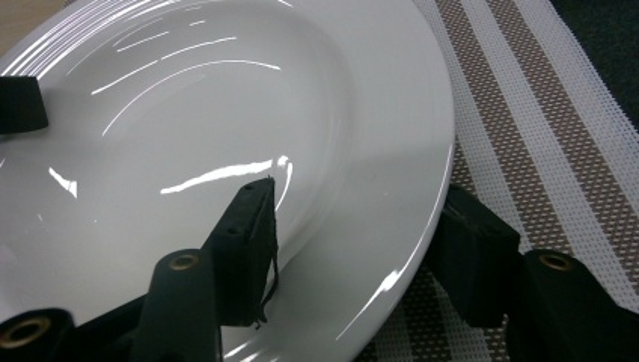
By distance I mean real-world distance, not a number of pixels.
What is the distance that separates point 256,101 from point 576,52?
13.9 cm

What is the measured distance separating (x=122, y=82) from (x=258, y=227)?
145 mm

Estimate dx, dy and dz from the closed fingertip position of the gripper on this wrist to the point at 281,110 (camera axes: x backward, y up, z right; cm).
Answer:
(-2.8, 3.6, -2.5)

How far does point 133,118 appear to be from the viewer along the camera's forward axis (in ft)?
0.550

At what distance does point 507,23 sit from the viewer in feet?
0.501

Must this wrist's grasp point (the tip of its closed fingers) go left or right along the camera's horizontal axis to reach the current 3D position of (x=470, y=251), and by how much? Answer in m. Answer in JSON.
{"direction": "right", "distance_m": 0.023}

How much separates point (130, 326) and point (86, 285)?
0.072 m

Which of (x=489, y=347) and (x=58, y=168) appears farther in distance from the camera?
(x=58, y=168)

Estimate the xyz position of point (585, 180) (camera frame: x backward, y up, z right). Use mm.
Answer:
(-115, 0, 94)

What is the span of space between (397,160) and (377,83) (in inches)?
1.07

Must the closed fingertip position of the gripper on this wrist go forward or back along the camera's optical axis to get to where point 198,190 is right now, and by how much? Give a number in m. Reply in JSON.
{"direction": "forward", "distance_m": 0.019}

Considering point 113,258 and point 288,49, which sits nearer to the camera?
point 113,258

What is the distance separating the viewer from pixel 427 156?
0.081 metres

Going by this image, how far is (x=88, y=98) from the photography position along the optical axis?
0.166 m

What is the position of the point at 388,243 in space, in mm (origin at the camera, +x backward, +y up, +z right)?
(-75, -14, 16)

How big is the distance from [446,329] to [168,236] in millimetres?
103

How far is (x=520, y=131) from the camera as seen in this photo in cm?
12.8

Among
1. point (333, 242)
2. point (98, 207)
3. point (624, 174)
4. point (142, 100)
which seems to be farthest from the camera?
point (142, 100)

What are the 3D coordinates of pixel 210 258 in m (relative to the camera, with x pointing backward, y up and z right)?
(-0.066, -0.016, -0.022)

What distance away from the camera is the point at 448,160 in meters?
0.079

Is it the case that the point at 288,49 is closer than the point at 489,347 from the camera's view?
No

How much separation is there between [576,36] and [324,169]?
0.129 metres

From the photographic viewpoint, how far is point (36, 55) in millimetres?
164

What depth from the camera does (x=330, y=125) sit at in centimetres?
11.7

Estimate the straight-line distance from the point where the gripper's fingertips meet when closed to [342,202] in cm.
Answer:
2.8

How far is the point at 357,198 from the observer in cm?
8.4

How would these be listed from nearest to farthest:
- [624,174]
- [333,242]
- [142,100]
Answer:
[333,242], [624,174], [142,100]
